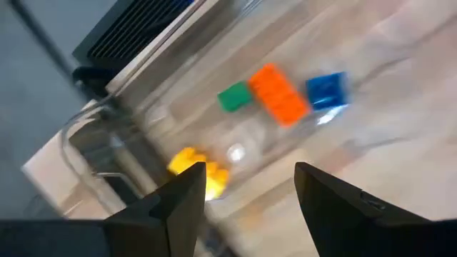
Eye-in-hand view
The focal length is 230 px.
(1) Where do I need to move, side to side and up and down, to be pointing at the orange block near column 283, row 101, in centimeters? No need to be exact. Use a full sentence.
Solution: The sideways and vertical offset from the gripper's axis to the orange block near column 283, row 101 is 4 cm right and 0 cm up.
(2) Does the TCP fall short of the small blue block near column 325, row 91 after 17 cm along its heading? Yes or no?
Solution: No
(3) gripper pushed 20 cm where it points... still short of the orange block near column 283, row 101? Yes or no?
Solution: No
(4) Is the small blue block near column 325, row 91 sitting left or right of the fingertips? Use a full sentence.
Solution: To reach the small blue block near column 325, row 91, the hand has to go right.
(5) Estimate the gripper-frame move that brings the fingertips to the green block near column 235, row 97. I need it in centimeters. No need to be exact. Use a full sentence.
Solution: The fingertips will meet the green block near column 235, row 97 after a gripper-frame move of 1 cm left, 1 cm up and 13 cm forward.
